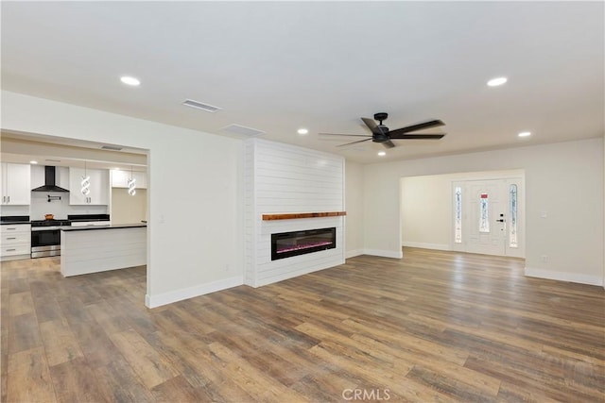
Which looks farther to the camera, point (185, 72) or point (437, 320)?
point (437, 320)

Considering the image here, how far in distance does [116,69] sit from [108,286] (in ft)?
13.3

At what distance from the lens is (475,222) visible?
8297 mm

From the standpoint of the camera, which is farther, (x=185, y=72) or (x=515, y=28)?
(x=185, y=72)

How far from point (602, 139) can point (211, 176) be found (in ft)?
22.3

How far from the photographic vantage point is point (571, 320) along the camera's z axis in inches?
139

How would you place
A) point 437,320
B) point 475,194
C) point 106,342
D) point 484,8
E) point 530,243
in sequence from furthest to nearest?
point 475,194 → point 530,243 → point 437,320 → point 106,342 → point 484,8

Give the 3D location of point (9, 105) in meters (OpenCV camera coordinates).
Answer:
(-2.98, -0.98, 2.90)

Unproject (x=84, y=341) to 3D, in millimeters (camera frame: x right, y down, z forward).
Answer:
(-2303, 1478, 3012)

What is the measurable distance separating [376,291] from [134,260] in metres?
5.36

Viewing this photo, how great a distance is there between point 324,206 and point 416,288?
256 cm

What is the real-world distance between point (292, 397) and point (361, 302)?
7.41 feet

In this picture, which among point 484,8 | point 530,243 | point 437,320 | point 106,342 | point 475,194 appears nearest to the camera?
point 484,8

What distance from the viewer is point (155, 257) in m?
4.07

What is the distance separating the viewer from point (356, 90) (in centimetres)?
288

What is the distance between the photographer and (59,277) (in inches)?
219

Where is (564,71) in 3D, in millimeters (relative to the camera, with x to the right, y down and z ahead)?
(2249, -1118, 2443)

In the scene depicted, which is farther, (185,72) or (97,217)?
(97,217)

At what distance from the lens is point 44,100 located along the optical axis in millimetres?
3113

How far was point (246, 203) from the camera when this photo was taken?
5.08 m

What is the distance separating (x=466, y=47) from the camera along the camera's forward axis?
2082 mm

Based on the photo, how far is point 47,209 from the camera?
7.92m

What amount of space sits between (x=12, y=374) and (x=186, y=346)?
4.47 ft
